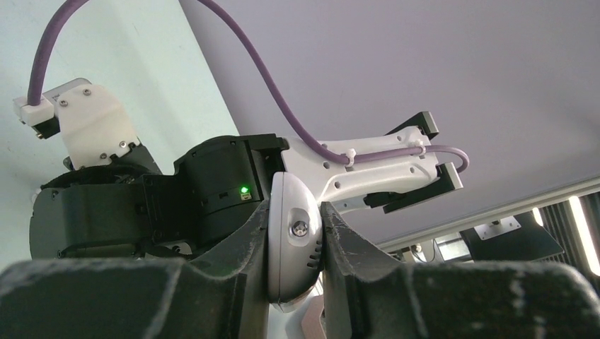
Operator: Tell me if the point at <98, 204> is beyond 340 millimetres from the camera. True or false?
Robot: False
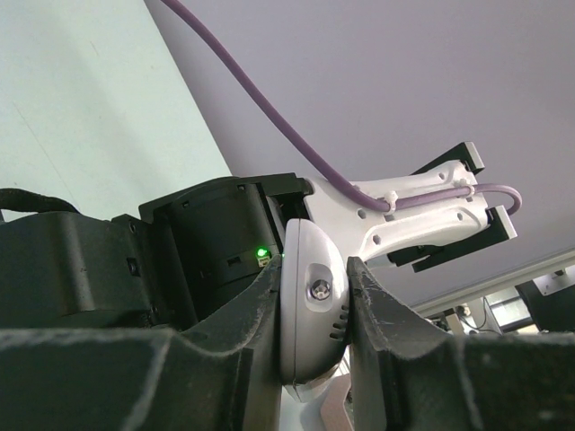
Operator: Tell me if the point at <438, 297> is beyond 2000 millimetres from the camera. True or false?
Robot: False
